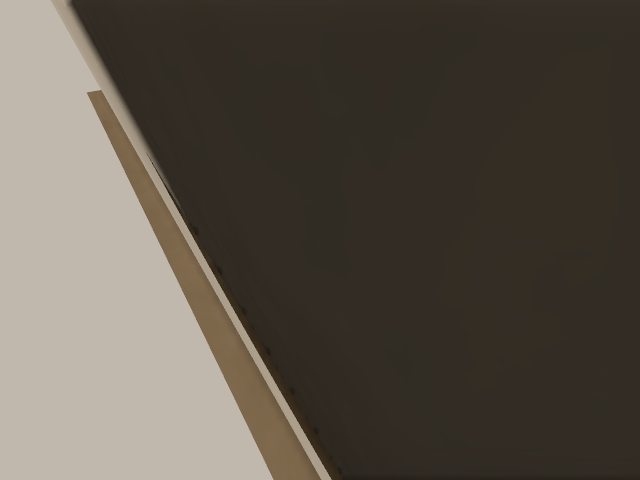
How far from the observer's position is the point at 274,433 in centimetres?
124.5

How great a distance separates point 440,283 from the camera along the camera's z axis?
112mm

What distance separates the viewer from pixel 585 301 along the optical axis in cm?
7.1

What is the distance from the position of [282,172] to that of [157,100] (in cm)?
49.7

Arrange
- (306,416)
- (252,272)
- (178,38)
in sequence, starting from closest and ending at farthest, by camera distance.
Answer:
(178,38) < (252,272) < (306,416)

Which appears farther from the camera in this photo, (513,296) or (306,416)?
(306,416)

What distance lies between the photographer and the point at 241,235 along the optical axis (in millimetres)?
444

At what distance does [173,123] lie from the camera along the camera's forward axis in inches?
19.05

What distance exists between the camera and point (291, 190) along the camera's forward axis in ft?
0.634

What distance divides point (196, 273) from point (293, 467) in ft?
4.121

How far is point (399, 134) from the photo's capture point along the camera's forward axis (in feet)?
0.310

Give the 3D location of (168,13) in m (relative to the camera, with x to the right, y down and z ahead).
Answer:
(-0.140, -0.209, 0.234)

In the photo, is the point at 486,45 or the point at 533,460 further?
the point at 533,460

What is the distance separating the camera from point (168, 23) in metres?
0.246

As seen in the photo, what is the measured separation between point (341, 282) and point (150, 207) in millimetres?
2443

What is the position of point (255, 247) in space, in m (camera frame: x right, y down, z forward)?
(-0.100, 0.012, 0.395)

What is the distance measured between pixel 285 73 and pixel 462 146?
4.00 inches

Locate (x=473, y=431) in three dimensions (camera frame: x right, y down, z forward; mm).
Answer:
(87, 108, 144)

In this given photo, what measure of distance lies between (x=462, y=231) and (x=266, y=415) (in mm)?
1529

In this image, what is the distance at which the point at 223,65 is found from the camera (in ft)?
0.622

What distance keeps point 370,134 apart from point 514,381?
0.117 meters

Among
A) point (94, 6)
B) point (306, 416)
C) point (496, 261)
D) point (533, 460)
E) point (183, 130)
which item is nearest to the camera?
point (496, 261)

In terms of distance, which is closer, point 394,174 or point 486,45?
point 486,45
